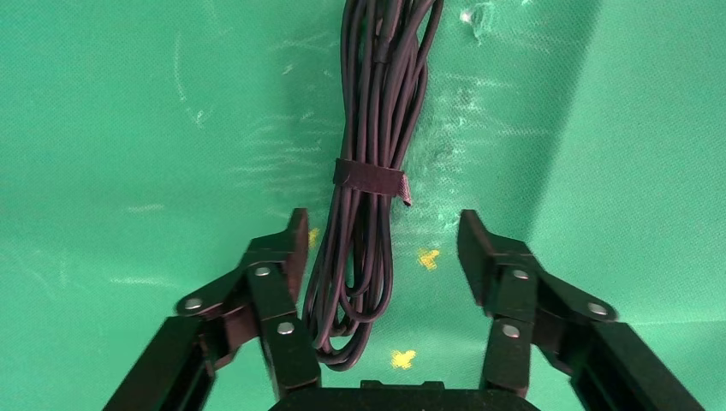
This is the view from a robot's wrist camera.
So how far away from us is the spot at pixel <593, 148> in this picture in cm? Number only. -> 17.3
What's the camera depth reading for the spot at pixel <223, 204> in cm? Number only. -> 18.4
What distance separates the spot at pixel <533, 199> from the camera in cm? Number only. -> 18.0
